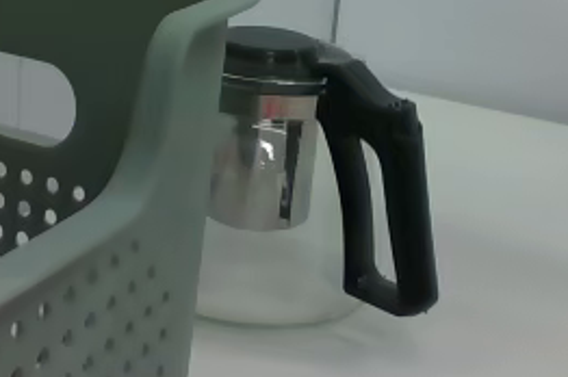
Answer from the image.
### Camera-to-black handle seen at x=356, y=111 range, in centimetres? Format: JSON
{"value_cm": 55.6}

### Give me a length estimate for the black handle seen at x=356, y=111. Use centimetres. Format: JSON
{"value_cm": 11.0}

